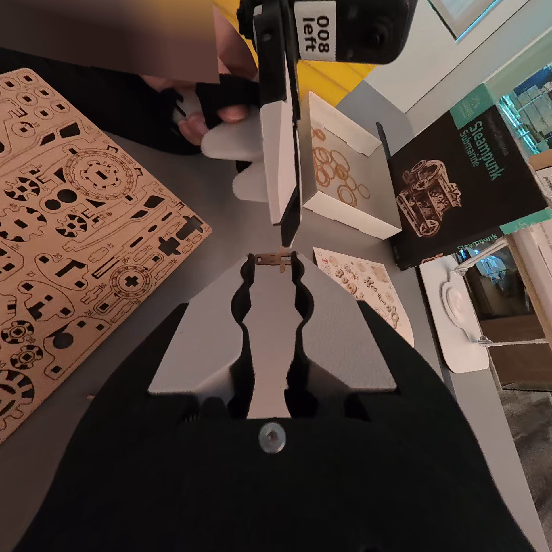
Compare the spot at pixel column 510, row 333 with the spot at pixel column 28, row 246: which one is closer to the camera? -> The spot at pixel column 28, row 246.
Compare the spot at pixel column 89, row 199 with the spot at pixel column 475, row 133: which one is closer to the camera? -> The spot at pixel column 89, row 199.
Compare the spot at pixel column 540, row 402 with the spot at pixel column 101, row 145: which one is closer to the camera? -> The spot at pixel column 101, row 145.
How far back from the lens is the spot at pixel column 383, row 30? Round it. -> Around 16 cm.
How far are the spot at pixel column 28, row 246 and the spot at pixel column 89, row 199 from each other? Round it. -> Around 5 cm.
